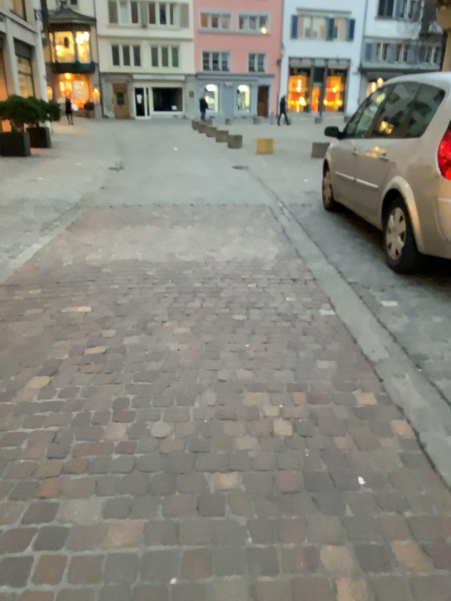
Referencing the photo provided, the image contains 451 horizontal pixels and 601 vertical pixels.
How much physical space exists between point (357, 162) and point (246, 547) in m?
3.99

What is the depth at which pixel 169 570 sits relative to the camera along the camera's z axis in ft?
4.82

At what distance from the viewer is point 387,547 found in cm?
157

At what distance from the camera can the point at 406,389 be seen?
248cm

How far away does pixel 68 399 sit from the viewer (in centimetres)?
235

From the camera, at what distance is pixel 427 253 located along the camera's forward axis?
12.3 ft

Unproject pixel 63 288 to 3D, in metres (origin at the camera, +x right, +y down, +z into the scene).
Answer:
(-1.25, -0.04, 3.82)

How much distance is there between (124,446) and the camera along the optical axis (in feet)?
6.60

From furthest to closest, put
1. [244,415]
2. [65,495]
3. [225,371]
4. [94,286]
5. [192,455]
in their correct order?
[94,286] → [225,371] → [244,415] → [192,455] → [65,495]

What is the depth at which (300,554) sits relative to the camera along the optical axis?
5.02 ft

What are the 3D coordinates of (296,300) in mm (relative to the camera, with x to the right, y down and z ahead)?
(512, 47, 3541)

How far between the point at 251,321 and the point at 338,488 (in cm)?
151

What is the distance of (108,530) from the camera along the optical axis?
5.29 ft

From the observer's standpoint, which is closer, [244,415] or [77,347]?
[244,415]

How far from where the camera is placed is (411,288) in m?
3.77

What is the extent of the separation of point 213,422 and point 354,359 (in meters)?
1.01

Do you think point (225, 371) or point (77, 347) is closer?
point (225, 371)

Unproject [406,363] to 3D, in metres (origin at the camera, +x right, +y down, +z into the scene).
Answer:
(1.01, 0.39, 2.73)

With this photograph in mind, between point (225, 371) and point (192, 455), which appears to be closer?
point (192, 455)

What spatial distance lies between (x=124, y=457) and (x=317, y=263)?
288cm

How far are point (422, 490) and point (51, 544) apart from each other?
4.28ft

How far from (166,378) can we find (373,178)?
2967 mm

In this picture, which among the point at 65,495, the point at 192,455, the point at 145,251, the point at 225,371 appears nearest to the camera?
the point at 65,495
